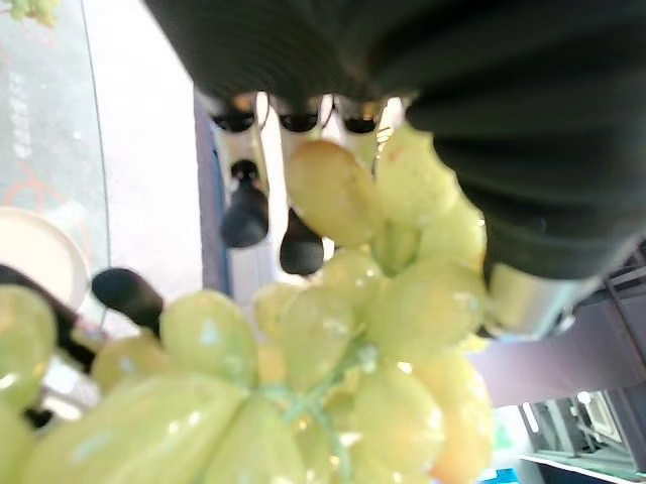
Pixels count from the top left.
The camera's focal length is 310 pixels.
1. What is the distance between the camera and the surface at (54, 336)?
Its depth is about 0.13 m.
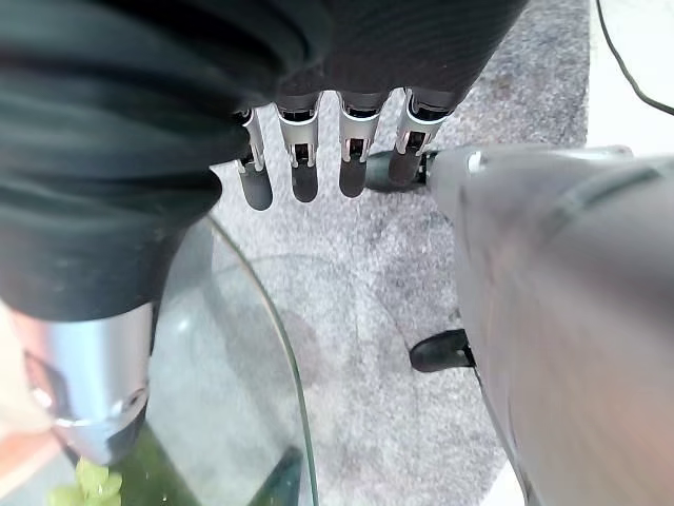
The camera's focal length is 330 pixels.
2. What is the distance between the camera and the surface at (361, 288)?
Its depth is about 0.67 m.
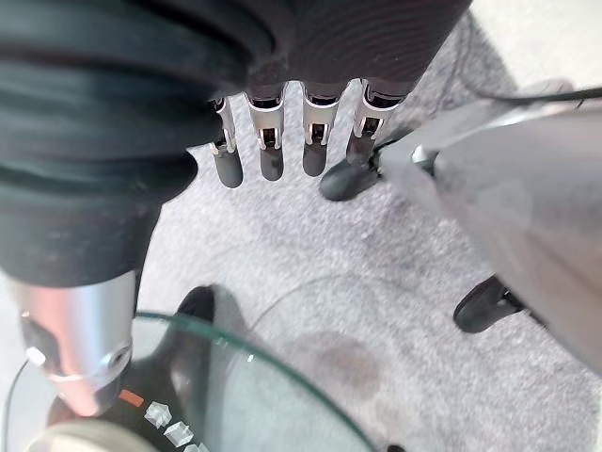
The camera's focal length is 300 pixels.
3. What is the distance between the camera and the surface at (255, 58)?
Its depth is about 0.06 m.
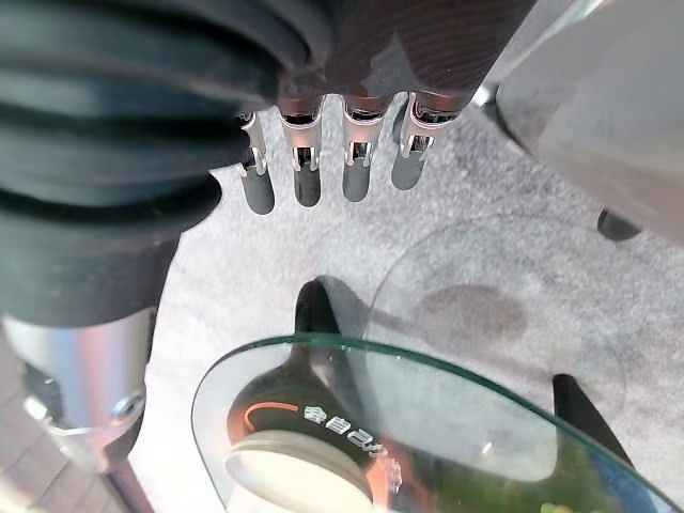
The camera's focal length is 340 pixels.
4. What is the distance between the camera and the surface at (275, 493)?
Its depth is about 0.46 m.
